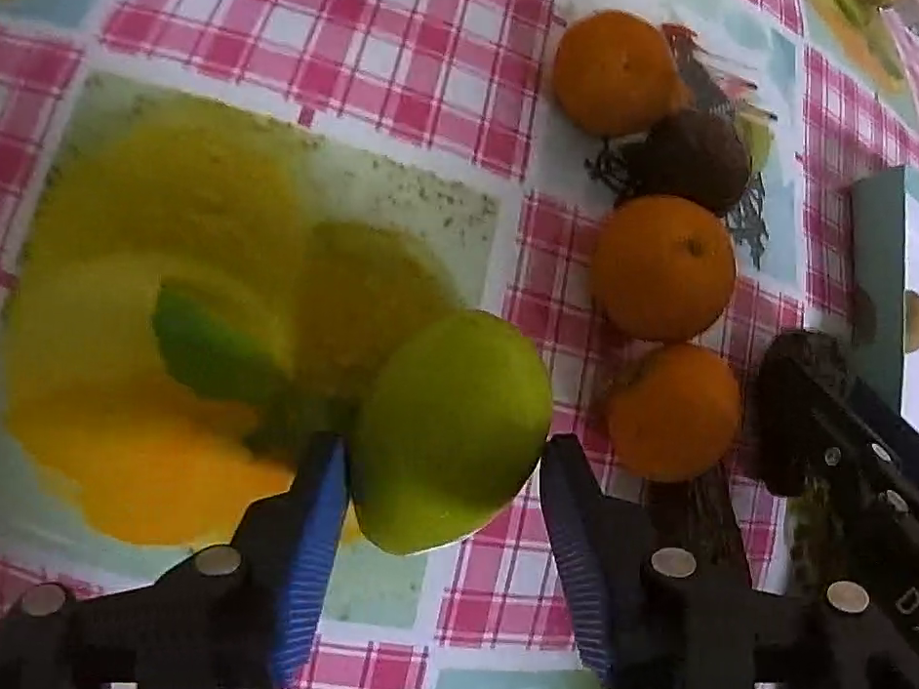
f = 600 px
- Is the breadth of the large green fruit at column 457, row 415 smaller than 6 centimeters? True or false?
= true
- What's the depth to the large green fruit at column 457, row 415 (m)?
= 0.106
